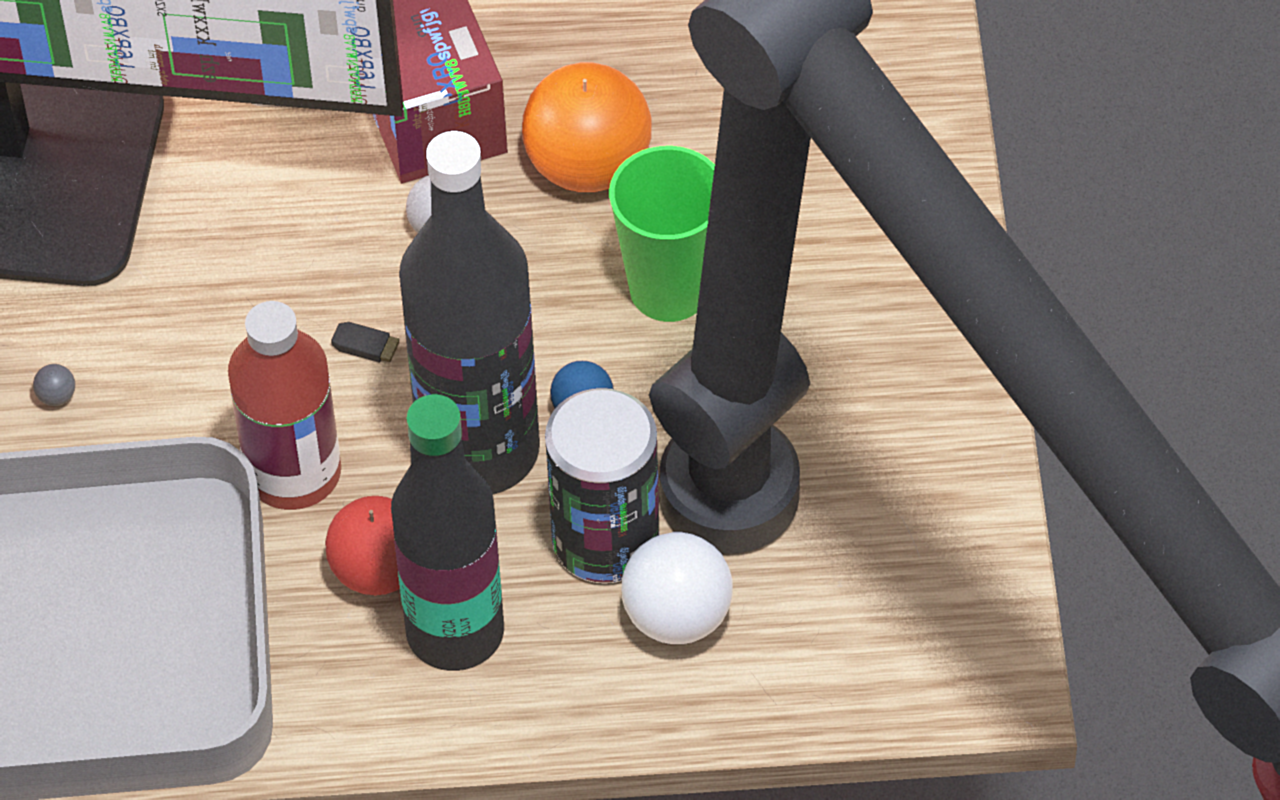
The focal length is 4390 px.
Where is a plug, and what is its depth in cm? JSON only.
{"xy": [364, 342], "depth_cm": 276.3}
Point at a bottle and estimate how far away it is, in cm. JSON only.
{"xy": [472, 318], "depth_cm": 255.2}
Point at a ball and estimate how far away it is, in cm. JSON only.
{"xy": [54, 384], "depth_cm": 273.1}
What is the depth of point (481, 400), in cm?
262.1
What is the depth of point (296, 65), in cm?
271.3
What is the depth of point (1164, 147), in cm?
402.5
